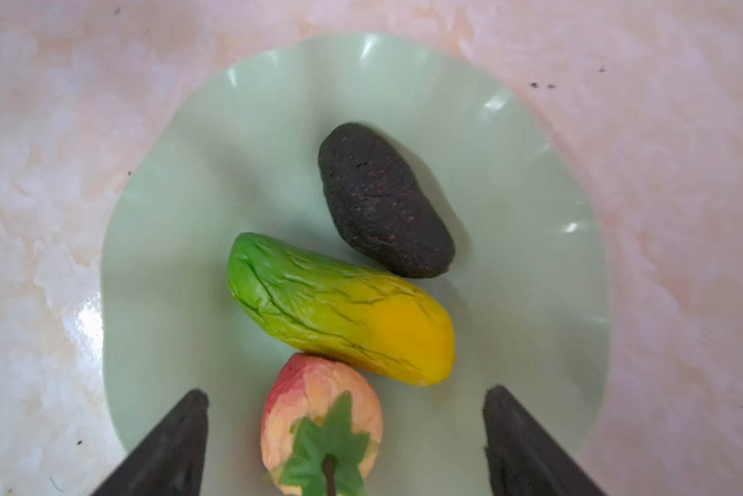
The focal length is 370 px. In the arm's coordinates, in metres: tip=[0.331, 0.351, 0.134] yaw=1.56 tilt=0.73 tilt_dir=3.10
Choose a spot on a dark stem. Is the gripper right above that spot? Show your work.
Dark stem: at (331, 460)
Where the gripper would land: (336, 365)
Offset right in the image ~ -0.003 m
Offset up in the image ~ -0.029 m
Image right, in the arm's axes = (cos(yaw), sin(yaw)) = (cos(1.56), sin(1.56)) = (0.011, 1.000)
Image up, in the arm's axes = (-sin(yaw), cos(yaw)) = (-1.000, 0.011)
Move = offset right * image right + offset up * image up = -0.003 * (0.011, 1.000) + (-0.029) * (-1.000, 0.011) = (0.029, -0.003) m
New position = tip + move = (0.331, 0.351) + (0.029, -0.003) = (0.360, 0.348) m
Distance to move = sqrt(0.029**2 + (-0.003)**2) = 0.029 m
Lined up (within 0.02 m)? 0.029 >= 0.02, so no
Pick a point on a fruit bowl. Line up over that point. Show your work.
Fruit bowl: at (227, 177)
Where the gripper would land: (336, 365)
Offset right in the image ~ -0.058 m
Offset up in the image ~ 0.084 m
Image right, in the arm's axes = (cos(yaw), sin(yaw)) = (cos(1.56), sin(1.56)) = (0.011, 1.000)
Image up, in the arm's axes = (-sin(yaw), cos(yaw)) = (-1.000, 0.011)
Move = offset right * image right + offset up * image up = -0.058 * (0.011, 1.000) + 0.084 * (-1.000, 0.011) = (-0.085, -0.057) m
New position = tip + move = (0.331, 0.351) + (-0.085, -0.057) = (0.246, 0.294) m
Distance to move = sqrt((-0.085)**2 + (-0.057)**2) = 0.102 m
Already lined up (within 0.02 m)? 0.102 >= 0.02, so no
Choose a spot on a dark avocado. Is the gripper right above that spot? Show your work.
Dark avocado: at (386, 219)
Where the gripper would land: (336, 365)
Offset right in the image ~ 0.025 m
Offset up in the image ~ 0.061 m
Image right, in the arm's axes = (cos(yaw), sin(yaw)) = (cos(1.56), sin(1.56)) = (0.011, 1.000)
Image up, in the arm's axes = (-sin(yaw), cos(yaw)) = (-1.000, 0.011)
Move = offset right * image right + offset up * image up = 0.025 * (0.011, 1.000) + 0.061 * (-1.000, 0.011) = (-0.061, 0.026) m
New position = tip + move = (0.331, 0.351) + (-0.061, 0.026) = (0.270, 0.377) m
Distance to move = sqrt((-0.061)**2 + 0.026**2) = 0.066 m
Lined up (within 0.02 m)? 0.066 >= 0.02, so no
